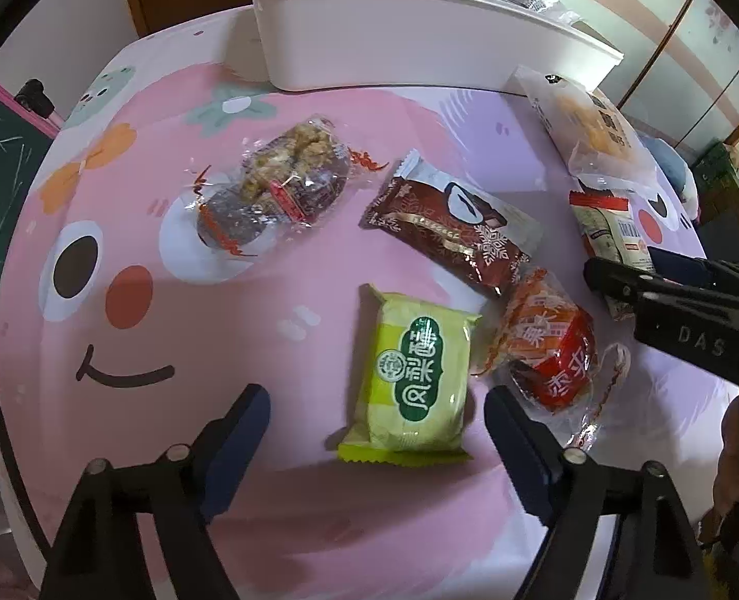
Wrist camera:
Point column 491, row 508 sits eleven centimetres from the camera.
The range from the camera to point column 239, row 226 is thirteen centimetres.
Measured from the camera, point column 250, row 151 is sixteen centimetres away.
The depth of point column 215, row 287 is thirteen centimetres.
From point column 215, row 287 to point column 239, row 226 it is three centimetres.
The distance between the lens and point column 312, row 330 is thirteen centimetres.
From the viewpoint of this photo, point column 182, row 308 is thirteen centimetres away.
